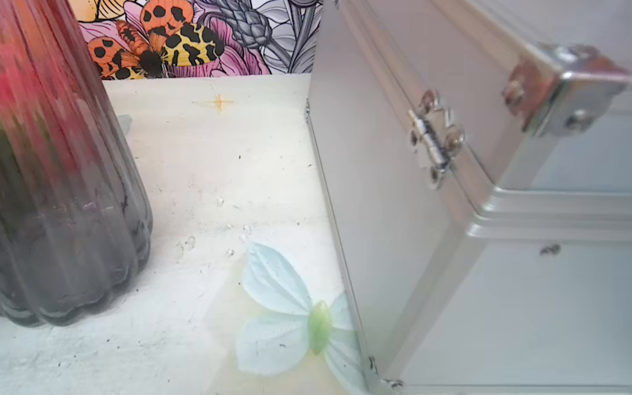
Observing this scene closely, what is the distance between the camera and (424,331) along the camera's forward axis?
0.167 metres

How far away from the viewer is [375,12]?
0.684ft

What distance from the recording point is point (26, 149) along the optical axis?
135mm

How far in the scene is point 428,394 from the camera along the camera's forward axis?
0.696 feet

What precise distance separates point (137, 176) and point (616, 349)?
0.238 meters

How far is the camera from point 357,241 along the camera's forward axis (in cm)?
23.0

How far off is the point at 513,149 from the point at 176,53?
392 millimetres

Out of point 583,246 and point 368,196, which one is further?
point 368,196

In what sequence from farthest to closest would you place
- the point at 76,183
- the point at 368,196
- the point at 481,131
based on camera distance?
the point at 368,196 > the point at 76,183 > the point at 481,131

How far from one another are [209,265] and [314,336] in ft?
0.252

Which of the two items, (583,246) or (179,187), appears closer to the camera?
(583,246)

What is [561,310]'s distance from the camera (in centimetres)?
16.5

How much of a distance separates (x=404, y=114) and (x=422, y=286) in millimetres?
67

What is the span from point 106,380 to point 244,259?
0.334ft

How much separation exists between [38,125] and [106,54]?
1.004 ft

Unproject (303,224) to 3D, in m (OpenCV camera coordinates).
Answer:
(-0.011, 0.019, 0.282)

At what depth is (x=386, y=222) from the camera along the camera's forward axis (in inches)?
7.52

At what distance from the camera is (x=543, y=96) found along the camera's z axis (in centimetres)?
10.6

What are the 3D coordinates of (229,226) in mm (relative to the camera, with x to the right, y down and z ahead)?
(-63, 19, 268)

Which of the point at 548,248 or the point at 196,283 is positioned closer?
the point at 548,248

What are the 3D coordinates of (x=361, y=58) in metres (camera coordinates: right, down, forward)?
(0.024, -0.074, 0.228)

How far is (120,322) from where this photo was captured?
0.670 feet

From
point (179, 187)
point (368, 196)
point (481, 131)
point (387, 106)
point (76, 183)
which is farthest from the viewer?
point (179, 187)
